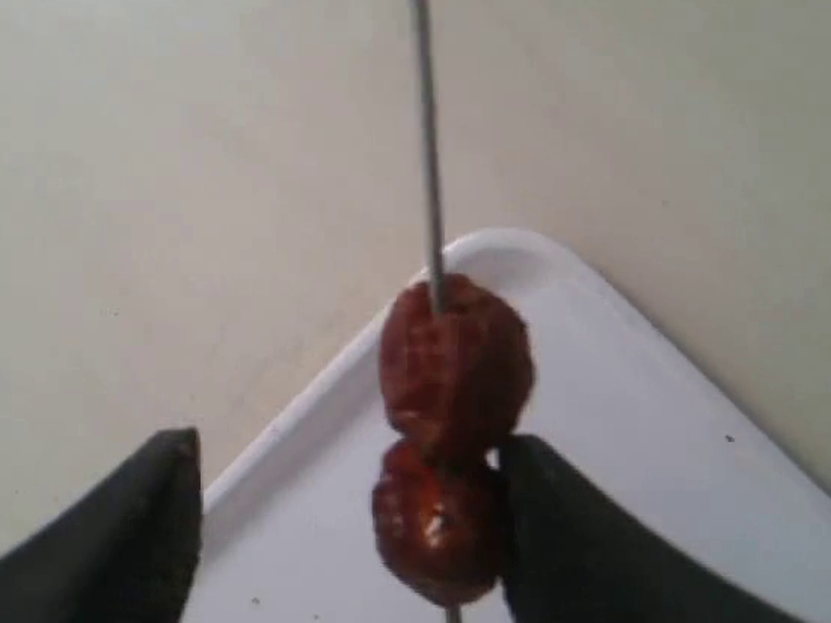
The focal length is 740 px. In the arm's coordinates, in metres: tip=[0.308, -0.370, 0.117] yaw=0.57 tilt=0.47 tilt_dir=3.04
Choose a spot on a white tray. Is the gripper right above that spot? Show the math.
White tray: at (296, 601)
Spot straight below the gripper: (359, 482)
Gap right in the image ~ -0.072 m
Gap up in the image ~ -0.093 m
Image right, in the arm's axes = (cos(yaw), sin(yaw)) = (cos(0.57), sin(0.57)) = (0.842, 0.540)
Image up, in the arm's axes = (-sin(yaw), cos(yaw)) = (-0.540, 0.842)
Move = gap right * image right + gap up * image up = -0.072 * (0.842, 0.540) + (-0.093) * (-0.540, 0.842) = (-0.010, -0.117) m
Target = tip + move = (0.308, -0.370) + (-0.010, -0.117) = (0.298, -0.487) m
Distance to move = sqrt((-0.010)**2 + (-0.117)**2) = 0.117 m
Lined up (within 0.02 m)? 0.117 >= 0.02, so no
